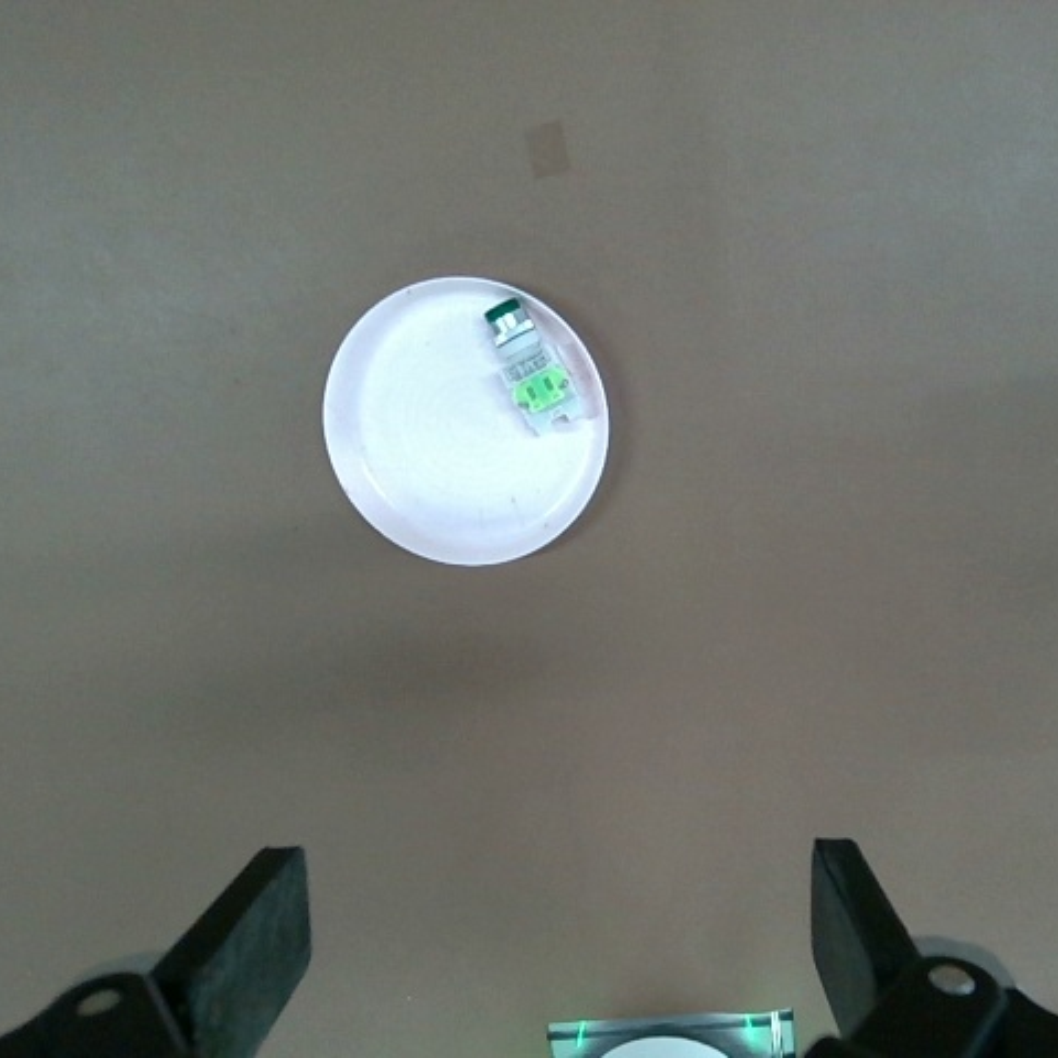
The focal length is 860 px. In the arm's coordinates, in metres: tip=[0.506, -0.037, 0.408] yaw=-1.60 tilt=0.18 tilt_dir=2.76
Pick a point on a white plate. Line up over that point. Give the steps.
White plate: at (437, 474)
Spot straight below the gripper: (641, 474)
Offset right in the image ≈ -0.137 m
Offset up in the image ≈ 0.001 m
Image right, in the arm's axes = (cos(yaw), sin(yaw)) = (cos(-1.60), sin(-1.60)) = (-0.029, -1.000)
Image up, in the arm's axes = (-sin(yaw), cos(yaw)) = (1.000, -0.029)
Move = offset right × image right + offset up × image up = -0.137 × (-0.029, -1.000) + 0.001 × (1.000, -0.029) = (0.005, 0.137) m
New position = tip + move = (0.506, -0.037) + (0.005, 0.137) = (0.511, 0.100) m
Distance to move = √(0.005² + 0.137²) = 0.137 m
Lined up before the move (within 0.02 m)? 0.137 ≥ 0.02, so no
